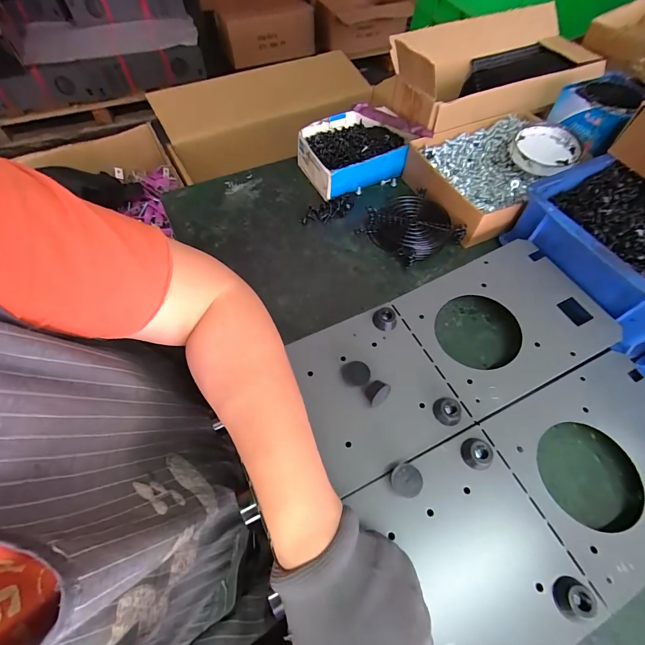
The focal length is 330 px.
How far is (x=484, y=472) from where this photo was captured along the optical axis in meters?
0.28

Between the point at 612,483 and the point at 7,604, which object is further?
the point at 612,483

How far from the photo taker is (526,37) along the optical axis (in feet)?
1.70

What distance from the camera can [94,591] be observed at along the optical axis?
6.17 inches

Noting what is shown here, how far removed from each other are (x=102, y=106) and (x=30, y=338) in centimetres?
199.2

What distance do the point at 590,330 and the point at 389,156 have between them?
320mm

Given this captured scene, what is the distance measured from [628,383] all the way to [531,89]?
0.42m

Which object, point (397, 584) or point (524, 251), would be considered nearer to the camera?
point (397, 584)

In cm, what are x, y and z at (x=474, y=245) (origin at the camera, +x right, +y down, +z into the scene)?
(19.9, -10.1, 43.8)

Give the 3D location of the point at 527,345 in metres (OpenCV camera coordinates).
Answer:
(0.209, 0.024, 0.341)

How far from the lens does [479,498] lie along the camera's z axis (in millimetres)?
277

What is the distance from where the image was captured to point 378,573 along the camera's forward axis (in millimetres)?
207

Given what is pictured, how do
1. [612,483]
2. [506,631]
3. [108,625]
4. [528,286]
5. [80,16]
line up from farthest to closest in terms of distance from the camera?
[80,16]
[528,286]
[612,483]
[506,631]
[108,625]

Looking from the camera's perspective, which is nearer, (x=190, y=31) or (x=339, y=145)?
(x=339, y=145)

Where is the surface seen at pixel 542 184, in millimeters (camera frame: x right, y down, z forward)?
(249, -156, 378)

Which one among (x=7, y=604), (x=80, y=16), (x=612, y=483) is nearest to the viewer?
(x=7, y=604)

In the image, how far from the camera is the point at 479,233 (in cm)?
42.0

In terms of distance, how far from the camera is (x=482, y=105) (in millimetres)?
467

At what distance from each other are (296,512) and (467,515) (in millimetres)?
150

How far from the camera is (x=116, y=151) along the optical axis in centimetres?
80.7

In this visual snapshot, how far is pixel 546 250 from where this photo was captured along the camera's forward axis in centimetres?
38.9

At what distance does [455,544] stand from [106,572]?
0.24 metres

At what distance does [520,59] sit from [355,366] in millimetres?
575
